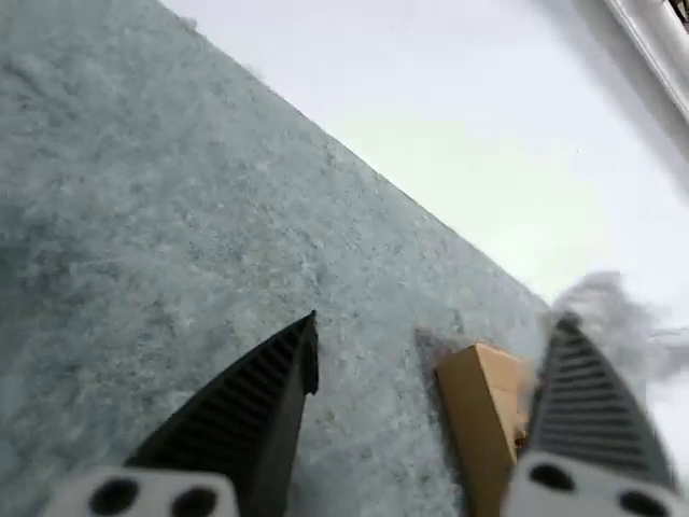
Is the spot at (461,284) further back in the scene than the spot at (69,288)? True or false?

true

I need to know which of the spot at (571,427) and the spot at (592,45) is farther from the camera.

the spot at (592,45)

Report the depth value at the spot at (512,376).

39.4 cm

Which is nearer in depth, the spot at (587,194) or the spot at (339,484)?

the spot at (339,484)

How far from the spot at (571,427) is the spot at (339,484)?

18.3 cm

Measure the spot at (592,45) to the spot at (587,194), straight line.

16.1 cm

